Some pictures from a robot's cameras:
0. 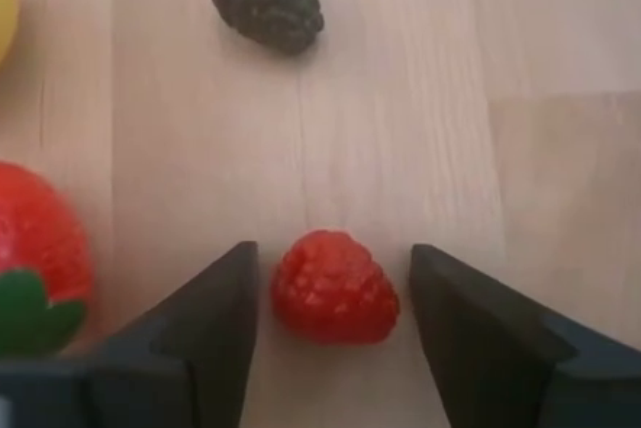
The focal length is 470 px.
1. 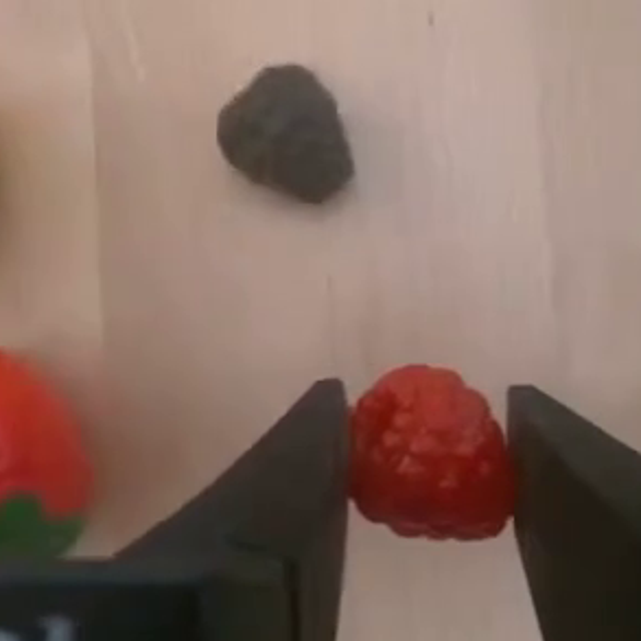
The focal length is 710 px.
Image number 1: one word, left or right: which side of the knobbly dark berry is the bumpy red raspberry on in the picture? right
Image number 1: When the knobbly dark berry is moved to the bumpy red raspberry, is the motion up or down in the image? down
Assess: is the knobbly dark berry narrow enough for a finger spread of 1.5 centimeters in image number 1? No.
